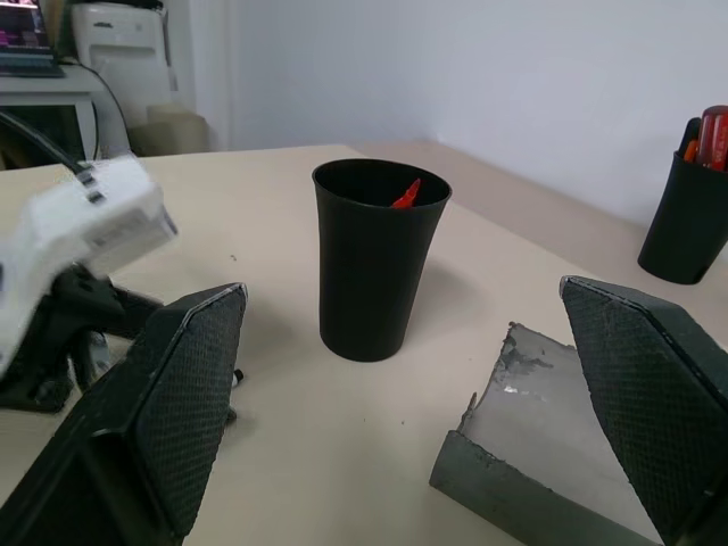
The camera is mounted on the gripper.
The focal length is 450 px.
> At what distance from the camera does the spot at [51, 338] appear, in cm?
Maybe 18.0 centimeters.
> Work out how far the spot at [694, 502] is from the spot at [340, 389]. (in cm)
Estimated: 22.2 centimeters.
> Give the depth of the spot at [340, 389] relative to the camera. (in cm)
The camera is 27.2 centimeters from the spot at [340, 389].
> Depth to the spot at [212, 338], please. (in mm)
About 81 millimeters from the camera.
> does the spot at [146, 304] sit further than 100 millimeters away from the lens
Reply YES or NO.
YES
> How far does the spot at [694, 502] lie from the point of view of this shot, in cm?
6.1 centimeters or so.
